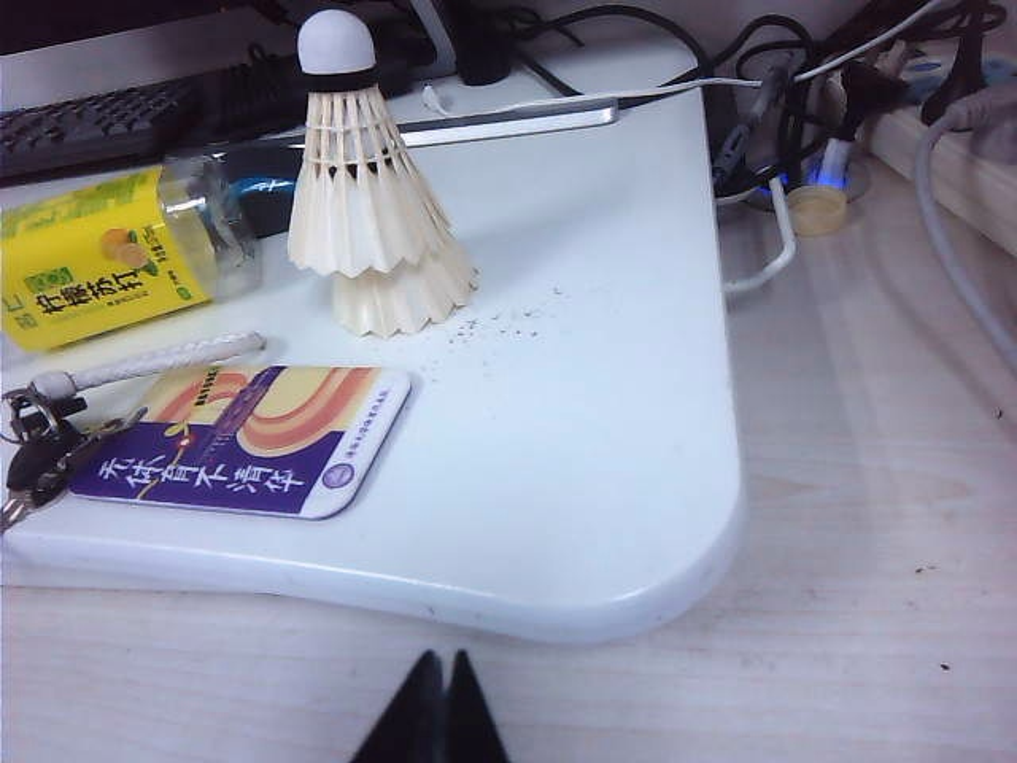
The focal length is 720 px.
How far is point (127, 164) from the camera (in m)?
0.515
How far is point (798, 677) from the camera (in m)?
0.218
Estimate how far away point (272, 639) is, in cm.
26.2
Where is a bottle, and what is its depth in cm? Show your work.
Pixel: (124, 250)
Edges: (100, 184), (139, 320)
Size in the image = √((139 - 100)² + (320 - 184)²) = 141 px
Physical size ≈ 6.1 cm
Depth = focal length × physical size / size in the image = 720 × 6.1 / 141 = 31.1 cm
